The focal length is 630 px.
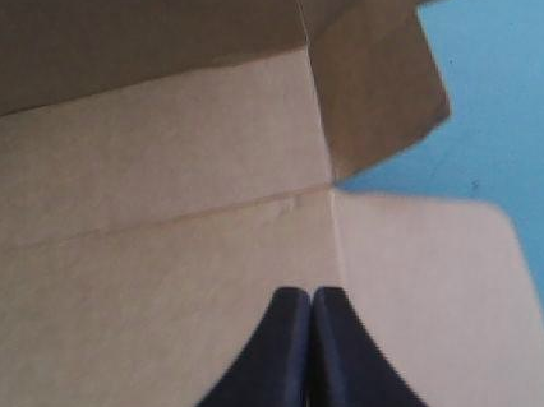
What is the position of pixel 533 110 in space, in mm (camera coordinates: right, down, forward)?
(210, -75, 498)

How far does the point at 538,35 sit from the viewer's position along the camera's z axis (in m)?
0.56

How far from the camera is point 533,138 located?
0.48 m

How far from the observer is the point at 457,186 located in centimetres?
44.7

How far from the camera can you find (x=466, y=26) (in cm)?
57.0

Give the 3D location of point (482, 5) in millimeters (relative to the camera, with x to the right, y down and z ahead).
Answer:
(201, -190, 588)

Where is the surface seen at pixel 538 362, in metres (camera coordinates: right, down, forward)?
(0.154, 0.092, 0.366)

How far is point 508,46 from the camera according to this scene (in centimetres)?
55.0

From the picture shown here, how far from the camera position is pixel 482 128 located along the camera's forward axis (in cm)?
48.5

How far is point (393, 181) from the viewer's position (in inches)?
17.66

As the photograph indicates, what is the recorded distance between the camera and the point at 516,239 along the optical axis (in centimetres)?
41.9

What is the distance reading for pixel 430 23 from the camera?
570 mm
